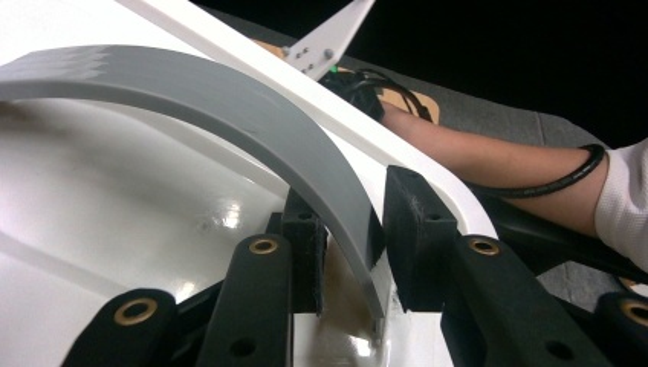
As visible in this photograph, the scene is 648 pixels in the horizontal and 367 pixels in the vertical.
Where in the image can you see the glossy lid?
[115,199]

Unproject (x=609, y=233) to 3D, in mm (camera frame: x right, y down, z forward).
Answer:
(297, 51, 342)

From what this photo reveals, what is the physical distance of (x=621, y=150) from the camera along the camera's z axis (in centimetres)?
36.2

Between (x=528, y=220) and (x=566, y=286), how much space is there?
1225mm

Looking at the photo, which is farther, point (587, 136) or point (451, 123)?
point (587, 136)

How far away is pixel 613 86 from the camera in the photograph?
4.371 ft

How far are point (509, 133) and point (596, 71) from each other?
38.8 centimetres

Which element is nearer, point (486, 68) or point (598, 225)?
point (598, 225)

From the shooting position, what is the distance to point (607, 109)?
1.419m

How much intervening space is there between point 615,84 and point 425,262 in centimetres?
174.6

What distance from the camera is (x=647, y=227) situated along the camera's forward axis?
0.318m

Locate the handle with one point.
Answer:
(230,107)

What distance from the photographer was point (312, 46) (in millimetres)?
259

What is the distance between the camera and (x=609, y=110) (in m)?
1.420

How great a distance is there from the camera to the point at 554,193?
34.0 cm

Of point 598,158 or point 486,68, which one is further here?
point 486,68

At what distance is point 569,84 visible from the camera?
53.86 inches

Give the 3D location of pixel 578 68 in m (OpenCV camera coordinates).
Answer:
(1.005, -0.458, 1.300)
